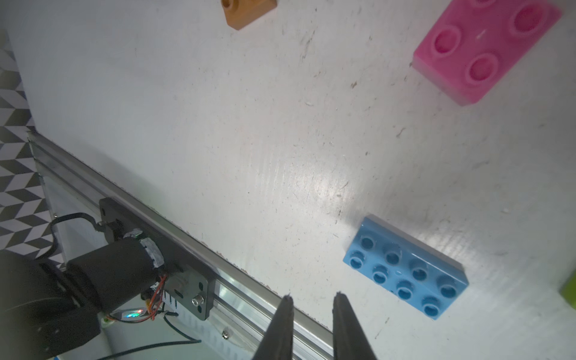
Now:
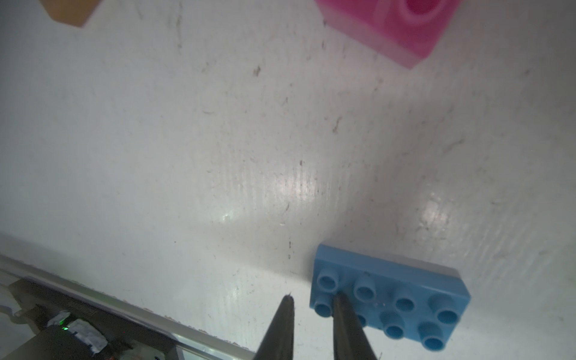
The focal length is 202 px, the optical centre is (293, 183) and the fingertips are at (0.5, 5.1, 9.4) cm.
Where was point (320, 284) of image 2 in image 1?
[360, 244]
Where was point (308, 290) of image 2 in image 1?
[343, 253]
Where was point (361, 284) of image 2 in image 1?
[391, 251]
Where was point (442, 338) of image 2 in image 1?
[439, 308]
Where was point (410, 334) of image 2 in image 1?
[415, 299]
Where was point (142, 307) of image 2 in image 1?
[200, 240]
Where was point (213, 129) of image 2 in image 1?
[308, 116]
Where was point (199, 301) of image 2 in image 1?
[250, 244]
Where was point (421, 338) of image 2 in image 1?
[422, 304]
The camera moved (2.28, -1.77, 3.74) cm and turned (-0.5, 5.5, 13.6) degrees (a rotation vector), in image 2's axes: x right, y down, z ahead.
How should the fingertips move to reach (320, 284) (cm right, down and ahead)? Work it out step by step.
Same point in image 1: (360, 244)
Lens distortion: small
Corrected for the turn = (360, 244) rotated by (0.5, -5.5, -13.6) degrees = (351, 226)
Shift in y = 226 - 284 = -58 px
Pixels from centre = 226 - 183 = 43 px
Depth = (focal length * move down - pixels from centre * move ahead) / shift = (202 * (-1.77) - 43 * 3.74) / (-58) = (-357.54 - 160.82) / (-58) = -518.36 / (-58) = 8.9 cm
Right of the camera: about 1.2 cm
Down from the camera: about 4.2 cm
From the fingertips = (right, down, depth) - fingertips = (1.2, 4.2, 8.9) - (0.5, 5.1, 9.4) = (0.7, -0.9, -0.5) cm
Would the fingertips close on that exact spot? maybe
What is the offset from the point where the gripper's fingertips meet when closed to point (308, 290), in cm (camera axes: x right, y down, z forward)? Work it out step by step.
Same point in image 1: (343, 253)
Lens distortion: small
Corrected for the turn = (343, 253) rotated by (0.5, -5.5, -13.6) degrees = (337, 238)
Shift in y = 238 - 290 = -52 px
Pixels from centre = 238 - 183 = 55 px
Depth = (focal length * move down - pixels from centre * move ahead) / shift = (202 * (-1.77) - 55 * 3.74) / (-52) = (-357.54 - 205.7) / (-52) = -563.24 / (-52) = 10.8 cm
Right of the camera: about 0.8 cm
Down from the camera: about 5.3 cm
From the fingertips = (right, down, depth) - fingertips = (0.8, 5.3, 10.8) - (0.5, 5.1, 9.4) = (0.3, 0.2, 1.4) cm
Would the fingertips close on that exact spot? maybe
